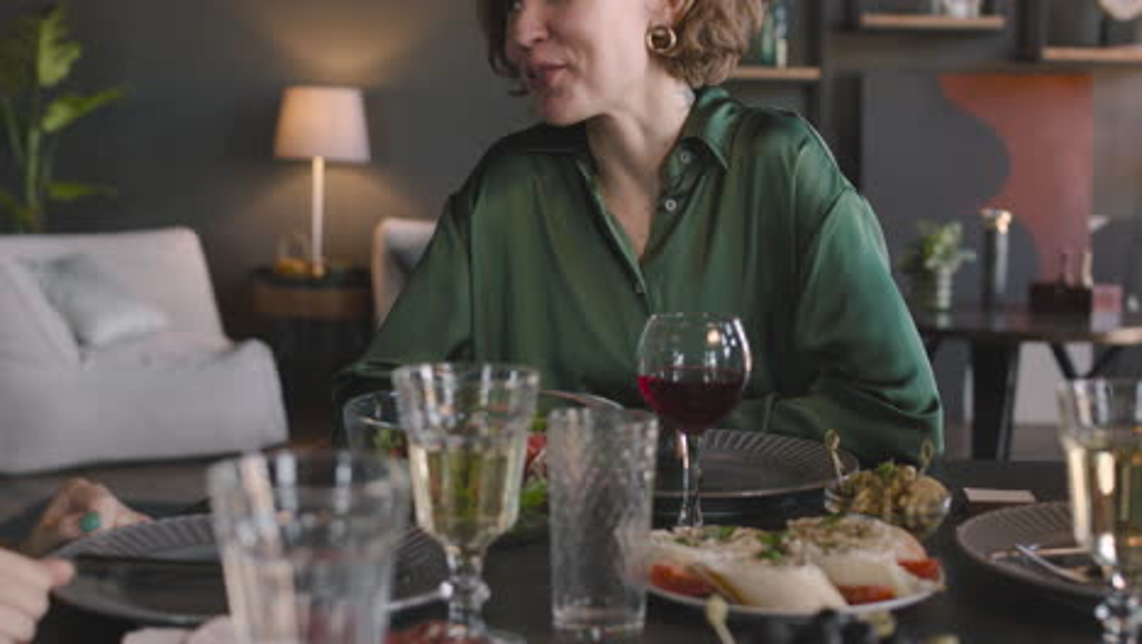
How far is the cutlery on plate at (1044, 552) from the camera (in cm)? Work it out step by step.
Endpoints: (989, 554), (1087, 552)
True size ~ 7.6 cm
Size in pixels = sqrt((1087 - 989)**2 + (554 - 552)**2) = 98 px
Focal length ~ 1450 px
Depth = focal length * true size / size in pixels = 1450 * 7.6 / 98 = 112.4 cm
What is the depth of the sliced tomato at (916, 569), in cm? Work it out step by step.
Endpoints: (898, 564), (939, 565)
True size ~ 2.8 cm
Size in pixels = sqrt((939 - 898)**2 + (565 - 564)**2) = 41 px
Depth = focal length * true size / size in pixels = 1450 * 2.8 / 41 = 99.0 cm
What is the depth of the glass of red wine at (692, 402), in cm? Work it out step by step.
Endpoints: (694, 314), (694, 526)
True size ~ 18.0 cm
Size in pixels = 526 - 314 = 212 px
Depth = focal length * true size / size in pixels = 1450 * 18.0 / 212 = 123.1 cm
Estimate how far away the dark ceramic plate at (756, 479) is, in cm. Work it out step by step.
Endpoints: (657, 475), (836, 480)
True size ~ 16.9 cm
Size in pixels = sqrt((836 - 657)**2 + (480 - 475)**2) = 179 px
Depth = focal length * true size / size in pixels = 1450 * 16.9 / 179 = 136.9 cm
